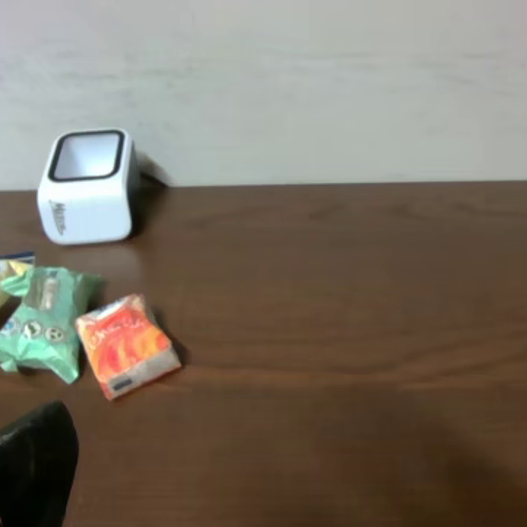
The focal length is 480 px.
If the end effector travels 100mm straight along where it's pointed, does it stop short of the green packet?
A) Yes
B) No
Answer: A
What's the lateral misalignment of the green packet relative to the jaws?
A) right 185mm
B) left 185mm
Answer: B
